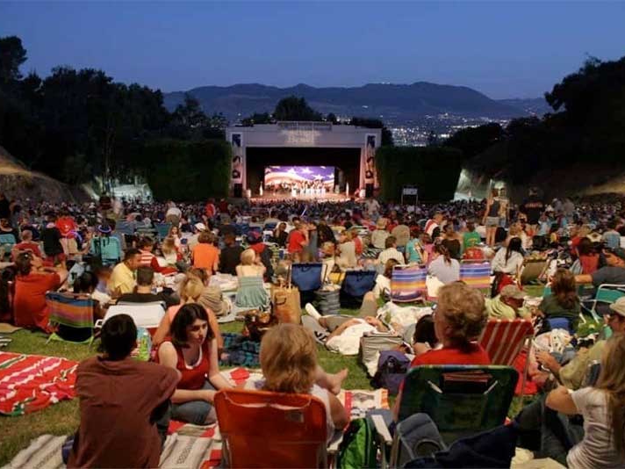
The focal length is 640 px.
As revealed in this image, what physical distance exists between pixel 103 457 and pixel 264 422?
0.79 meters

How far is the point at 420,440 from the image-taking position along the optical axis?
8.76 ft

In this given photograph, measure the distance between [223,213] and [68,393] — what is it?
1181cm

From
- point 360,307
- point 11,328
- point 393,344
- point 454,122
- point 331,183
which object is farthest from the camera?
point 454,122

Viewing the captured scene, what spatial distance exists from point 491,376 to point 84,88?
47.2 m

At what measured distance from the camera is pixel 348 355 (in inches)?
231

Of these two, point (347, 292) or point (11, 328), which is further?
point (347, 292)

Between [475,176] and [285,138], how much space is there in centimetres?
1707

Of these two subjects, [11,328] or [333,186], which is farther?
[333,186]

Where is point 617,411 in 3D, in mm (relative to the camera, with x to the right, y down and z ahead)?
(1256, 729, 2653)

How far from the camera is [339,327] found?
20.8 ft

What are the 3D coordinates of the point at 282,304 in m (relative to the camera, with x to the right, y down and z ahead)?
(-0.29, 0.66, 6.06)

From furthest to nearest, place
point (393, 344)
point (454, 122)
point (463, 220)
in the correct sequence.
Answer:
point (454, 122)
point (463, 220)
point (393, 344)

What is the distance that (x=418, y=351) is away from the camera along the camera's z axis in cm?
400

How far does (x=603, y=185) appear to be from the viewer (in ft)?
112

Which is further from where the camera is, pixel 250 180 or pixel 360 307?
pixel 250 180

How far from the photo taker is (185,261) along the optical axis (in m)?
10.3

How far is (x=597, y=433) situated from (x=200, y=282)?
10.9 ft

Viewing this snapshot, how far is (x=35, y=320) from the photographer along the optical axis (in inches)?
259

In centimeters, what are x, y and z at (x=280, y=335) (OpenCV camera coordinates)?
(-14, 43, 271)

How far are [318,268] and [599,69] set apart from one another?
3932cm

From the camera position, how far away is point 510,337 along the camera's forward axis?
4.48 m

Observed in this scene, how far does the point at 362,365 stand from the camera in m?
5.47
